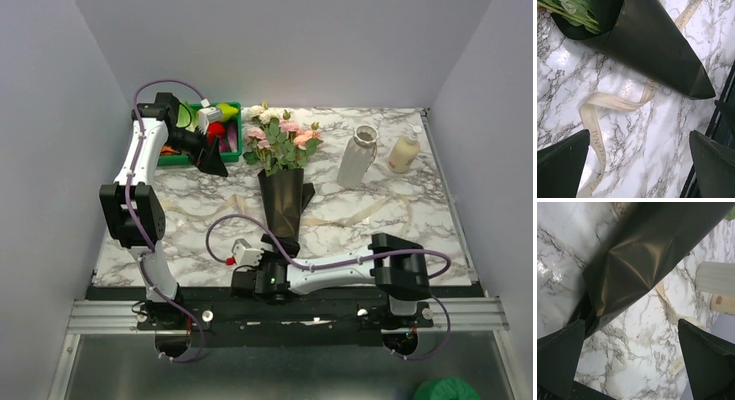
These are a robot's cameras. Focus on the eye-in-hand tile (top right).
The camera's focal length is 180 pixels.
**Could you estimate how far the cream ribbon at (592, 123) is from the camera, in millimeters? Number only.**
315

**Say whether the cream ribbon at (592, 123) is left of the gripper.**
yes

